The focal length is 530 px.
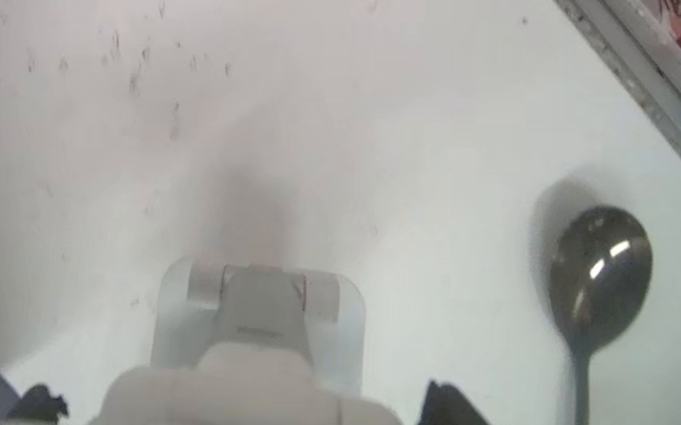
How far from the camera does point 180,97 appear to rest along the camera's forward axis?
0.769 feet

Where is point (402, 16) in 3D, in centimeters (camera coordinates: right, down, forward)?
(2.9, -9.0, 25.6)

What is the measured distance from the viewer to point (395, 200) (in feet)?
0.80

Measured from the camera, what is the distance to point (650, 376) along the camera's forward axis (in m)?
0.25

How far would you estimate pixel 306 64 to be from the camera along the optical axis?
0.806 ft

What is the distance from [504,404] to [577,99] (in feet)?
0.42

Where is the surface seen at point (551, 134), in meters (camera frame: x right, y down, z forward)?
(0.093, -0.036, 0.260)

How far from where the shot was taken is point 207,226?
23.0cm

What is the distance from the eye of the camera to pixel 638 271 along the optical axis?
23.9 centimetres

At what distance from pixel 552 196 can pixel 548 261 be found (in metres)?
0.03

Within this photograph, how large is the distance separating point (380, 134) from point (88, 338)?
0.495ft

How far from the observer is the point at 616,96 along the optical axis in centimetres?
26.6

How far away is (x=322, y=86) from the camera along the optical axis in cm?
24.6

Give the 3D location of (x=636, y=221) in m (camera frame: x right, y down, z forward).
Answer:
(0.113, 0.000, 0.238)

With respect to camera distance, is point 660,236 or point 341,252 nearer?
point 341,252

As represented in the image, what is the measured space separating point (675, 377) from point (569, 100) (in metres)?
0.11

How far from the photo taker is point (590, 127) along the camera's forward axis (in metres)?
0.26

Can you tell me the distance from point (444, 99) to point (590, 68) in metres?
0.07

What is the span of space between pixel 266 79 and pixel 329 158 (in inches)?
1.79
